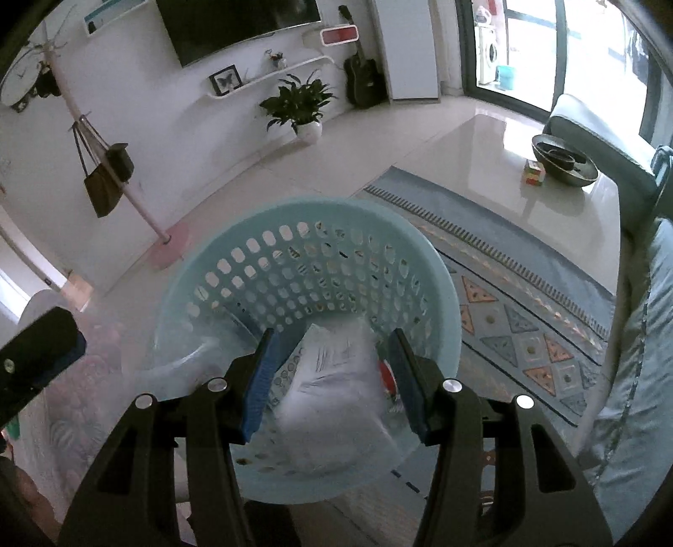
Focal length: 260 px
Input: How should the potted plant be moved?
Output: Hold it by the pot and keep it upright so the leaves aren't damaged and soil doesn't spill.
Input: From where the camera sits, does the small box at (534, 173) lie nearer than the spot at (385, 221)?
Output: No.
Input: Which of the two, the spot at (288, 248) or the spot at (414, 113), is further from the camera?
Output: The spot at (414, 113).
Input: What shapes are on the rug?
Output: Triangles and diamonds
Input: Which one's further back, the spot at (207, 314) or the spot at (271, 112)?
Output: The spot at (271, 112).
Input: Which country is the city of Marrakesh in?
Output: Marrakesh is in Morocco.
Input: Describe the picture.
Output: A gripper is held over a pale blue perforated basket with a few items inside, in a living room with a patterned rug, a sofa and a wall-mounted TV.
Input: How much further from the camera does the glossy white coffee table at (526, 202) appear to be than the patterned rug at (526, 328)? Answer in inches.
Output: 6.4 inches.
